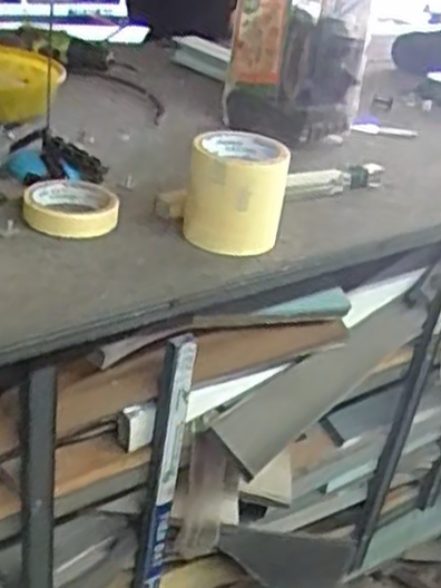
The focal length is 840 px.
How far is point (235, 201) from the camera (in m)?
0.758
